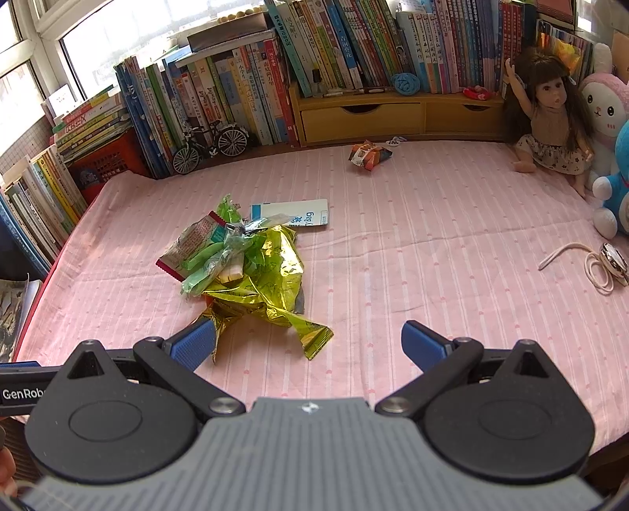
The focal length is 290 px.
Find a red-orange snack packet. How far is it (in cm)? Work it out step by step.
Pixel: (365, 155)
Opposite edges: (351, 148), (381, 161)
Size in pixels = √((381 - 351)² + (161 - 148)²) = 33 px
True size ≈ 5.7 cm
Depth = focal length × true size / size in pixels = 290 × 5.7 / 33 = 50.1 cm
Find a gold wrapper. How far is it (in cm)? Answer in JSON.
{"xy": [267, 291], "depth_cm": 33.0}
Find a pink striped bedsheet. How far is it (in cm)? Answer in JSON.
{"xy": [440, 238], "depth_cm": 37.1}
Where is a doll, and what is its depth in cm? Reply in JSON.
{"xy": [534, 130], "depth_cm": 41.9}
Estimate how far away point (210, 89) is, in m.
0.518
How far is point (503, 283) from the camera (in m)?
0.308
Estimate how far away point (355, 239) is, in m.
0.392
